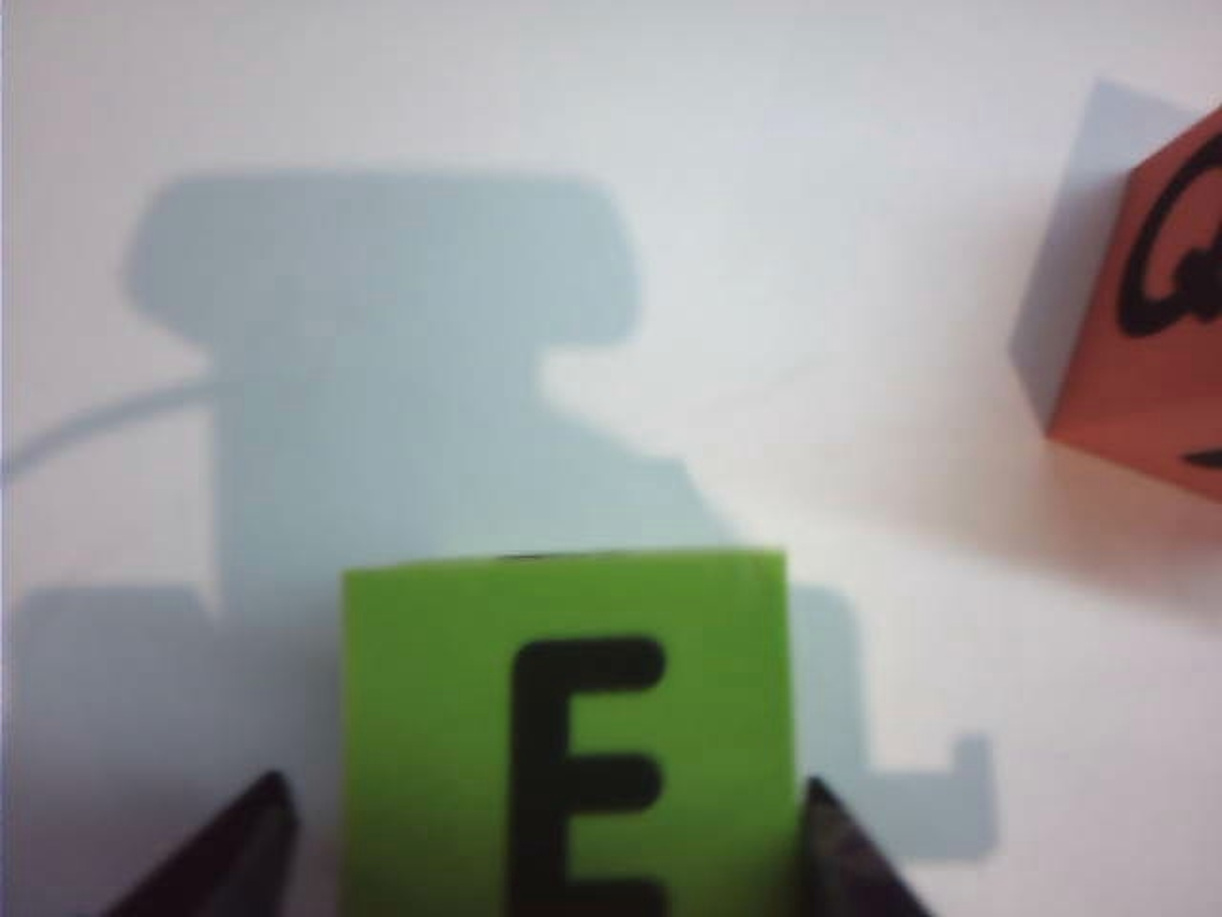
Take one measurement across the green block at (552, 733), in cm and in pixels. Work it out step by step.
True span ≈ 4.8 cm
Edge pixels: (346, 733), (791, 733)
Span in the image = 791 - 346 = 445 px
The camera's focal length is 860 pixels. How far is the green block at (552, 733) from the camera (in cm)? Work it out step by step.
Depth = focal length * true span / span in the image = 860 * 4.8 / 445 = 9.3 cm
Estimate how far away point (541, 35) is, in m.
0.153
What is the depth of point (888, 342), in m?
0.149
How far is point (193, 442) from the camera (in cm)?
14.6
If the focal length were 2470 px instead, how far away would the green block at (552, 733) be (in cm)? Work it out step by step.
Depth = focal length * true span / span in the image = 2470 * 4.8 / 445 = 26.6 cm
